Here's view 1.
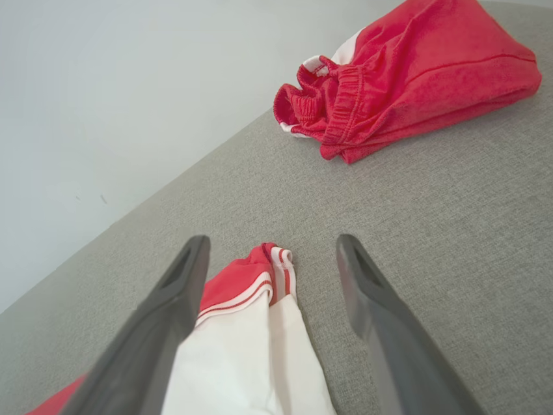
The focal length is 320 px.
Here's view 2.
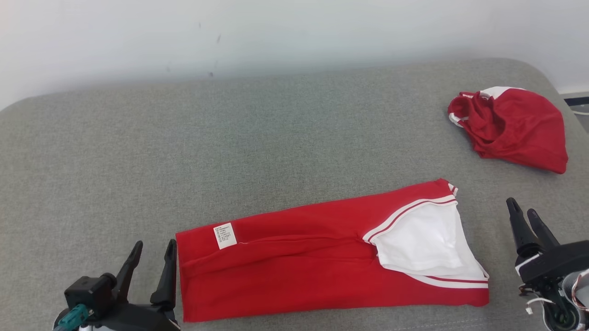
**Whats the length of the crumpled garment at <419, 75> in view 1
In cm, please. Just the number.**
18.4

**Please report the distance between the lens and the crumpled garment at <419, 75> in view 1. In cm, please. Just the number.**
20.3

